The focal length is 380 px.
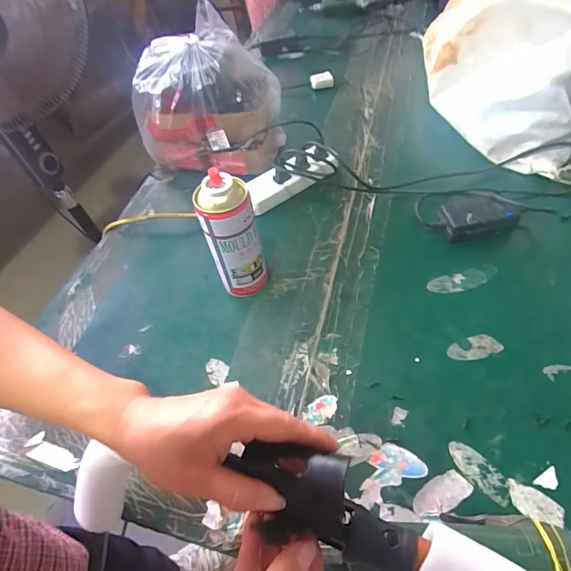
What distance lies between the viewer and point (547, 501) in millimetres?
352

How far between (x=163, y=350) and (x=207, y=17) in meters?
0.54

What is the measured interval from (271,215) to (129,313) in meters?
0.27

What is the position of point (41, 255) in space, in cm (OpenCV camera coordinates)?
(-121.7, -15.1, 189.6)

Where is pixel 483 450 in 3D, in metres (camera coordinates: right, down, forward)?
(0.201, 0.167, 0.386)

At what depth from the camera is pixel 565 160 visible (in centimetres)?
61.1

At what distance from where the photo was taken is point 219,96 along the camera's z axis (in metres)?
0.60

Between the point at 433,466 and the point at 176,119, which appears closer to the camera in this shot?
the point at 433,466

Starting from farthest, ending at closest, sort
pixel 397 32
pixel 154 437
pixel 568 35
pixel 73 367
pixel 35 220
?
pixel 35 220, pixel 397 32, pixel 568 35, pixel 73 367, pixel 154 437

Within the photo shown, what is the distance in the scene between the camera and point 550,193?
1.940ft

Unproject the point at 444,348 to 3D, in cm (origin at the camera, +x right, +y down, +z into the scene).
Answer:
(19.2, 7.6, 45.8)

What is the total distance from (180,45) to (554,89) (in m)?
0.56

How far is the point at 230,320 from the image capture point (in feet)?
1.67

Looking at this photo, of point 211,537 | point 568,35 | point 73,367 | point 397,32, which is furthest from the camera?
point 397,32

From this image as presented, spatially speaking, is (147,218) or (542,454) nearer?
(542,454)

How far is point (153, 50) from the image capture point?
1.911 ft

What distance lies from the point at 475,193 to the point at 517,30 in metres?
0.28

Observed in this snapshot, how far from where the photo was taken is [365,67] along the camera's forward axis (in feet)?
3.00

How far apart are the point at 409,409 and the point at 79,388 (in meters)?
0.33

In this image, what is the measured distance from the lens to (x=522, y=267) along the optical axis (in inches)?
20.41

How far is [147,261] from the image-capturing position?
58.3 centimetres

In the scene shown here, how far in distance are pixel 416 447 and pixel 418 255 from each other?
269 mm

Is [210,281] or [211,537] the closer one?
[211,537]
